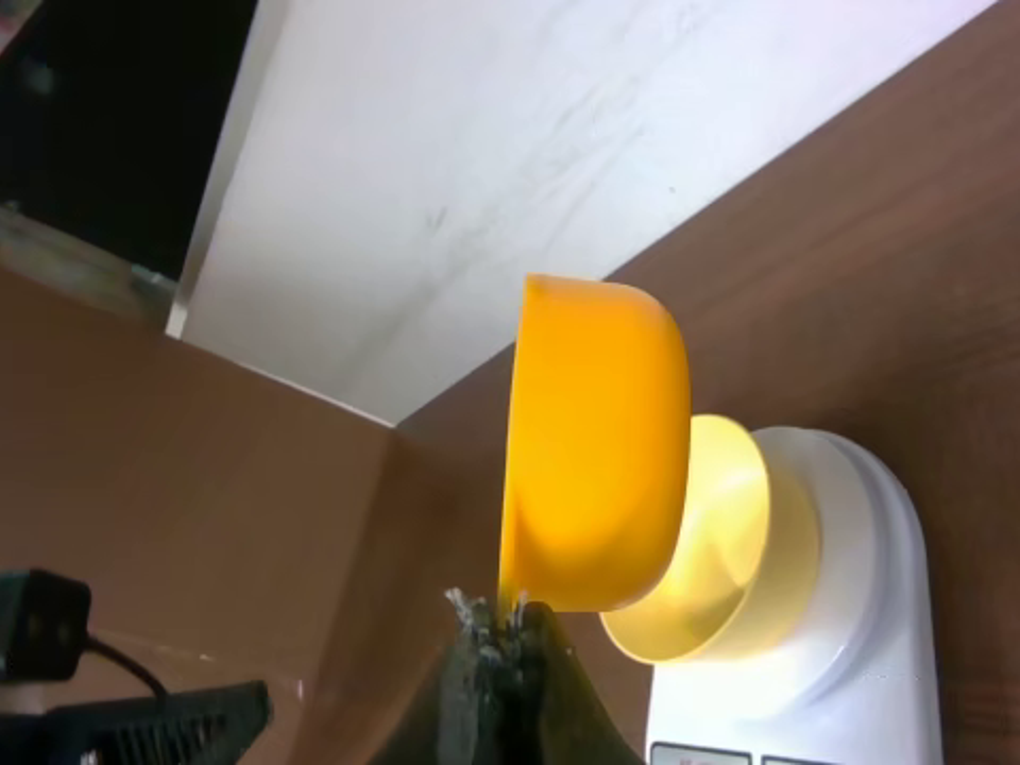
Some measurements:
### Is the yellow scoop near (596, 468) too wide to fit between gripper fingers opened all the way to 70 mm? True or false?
False.

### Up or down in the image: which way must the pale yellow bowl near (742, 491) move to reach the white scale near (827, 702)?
Down.

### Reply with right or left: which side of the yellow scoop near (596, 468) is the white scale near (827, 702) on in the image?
Right.

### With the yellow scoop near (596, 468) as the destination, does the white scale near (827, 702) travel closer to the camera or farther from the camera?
Closer.

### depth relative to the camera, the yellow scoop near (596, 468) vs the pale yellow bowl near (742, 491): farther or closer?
Closer.

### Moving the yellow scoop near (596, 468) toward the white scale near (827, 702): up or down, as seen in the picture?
Down.

